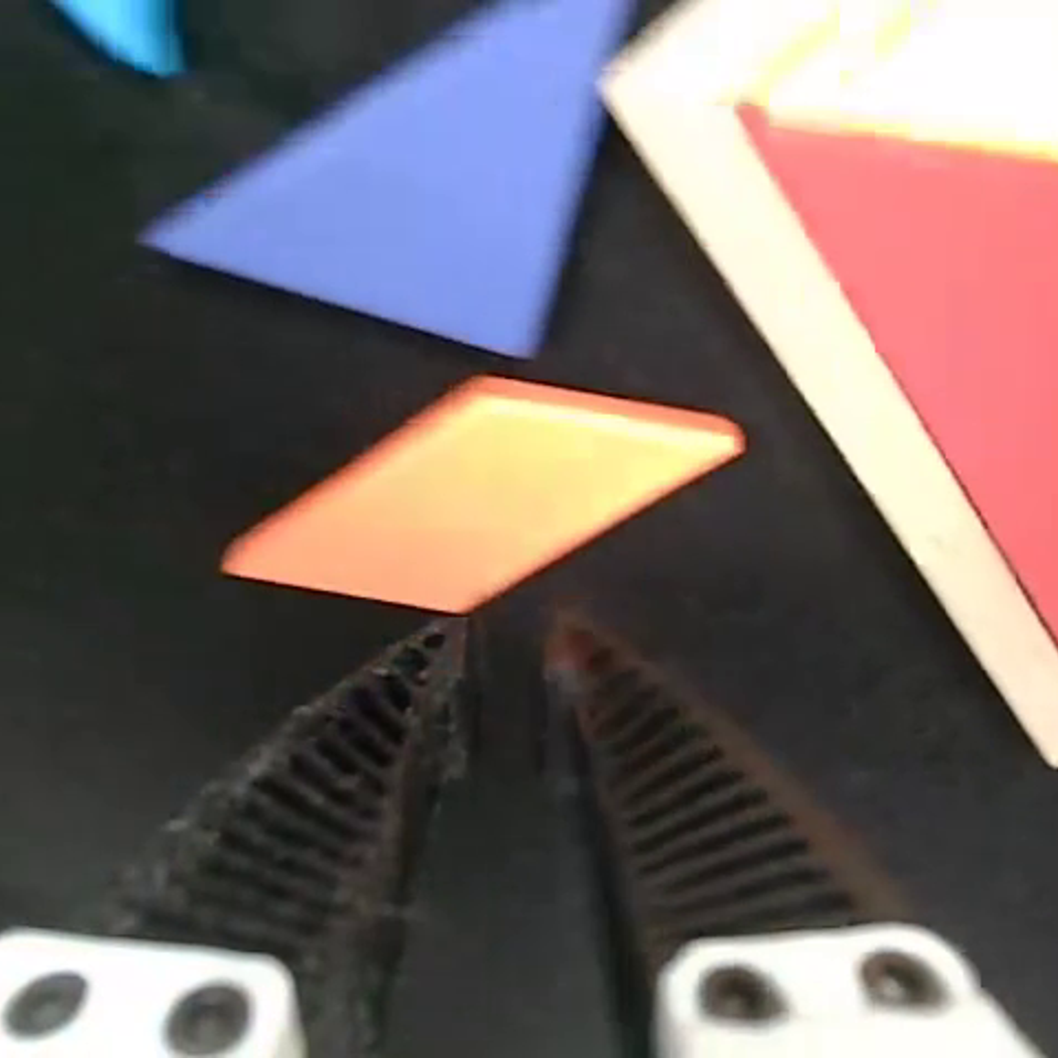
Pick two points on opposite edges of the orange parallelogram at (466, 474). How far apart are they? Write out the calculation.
Physical span ≈ 2.9 cm
Endpoints: (428, 408), (525, 576)
Apparent span = sqrt((525 - 428)^2 + (576 - 408)^2) = 194 px
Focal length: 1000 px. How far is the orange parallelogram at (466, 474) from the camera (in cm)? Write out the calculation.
Depth = focal length * physical span / apparent span = 1000 * 2.9 / 194 = 14.9 cm
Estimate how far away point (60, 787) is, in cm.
17.6
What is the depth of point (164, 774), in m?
0.174
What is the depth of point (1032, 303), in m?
0.124
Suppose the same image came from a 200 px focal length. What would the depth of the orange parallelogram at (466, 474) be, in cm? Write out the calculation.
Depth = focal length * physical span / apparent span = 200 * 2.9 / 194 = 3.0 cm
